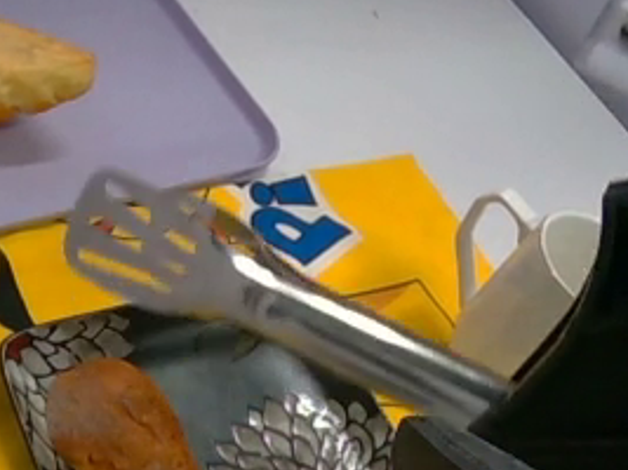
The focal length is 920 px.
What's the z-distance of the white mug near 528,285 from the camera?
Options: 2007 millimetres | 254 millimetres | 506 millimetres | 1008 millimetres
506 millimetres
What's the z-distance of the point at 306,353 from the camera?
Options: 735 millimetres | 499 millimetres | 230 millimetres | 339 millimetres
339 millimetres
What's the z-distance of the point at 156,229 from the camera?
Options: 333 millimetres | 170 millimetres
333 millimetres
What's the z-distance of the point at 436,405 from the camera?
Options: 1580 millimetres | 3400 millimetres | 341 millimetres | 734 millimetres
341 millimetres
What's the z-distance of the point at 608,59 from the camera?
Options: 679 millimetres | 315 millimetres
315 millimetres
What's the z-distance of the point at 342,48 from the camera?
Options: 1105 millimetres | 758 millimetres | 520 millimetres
758 millimetres
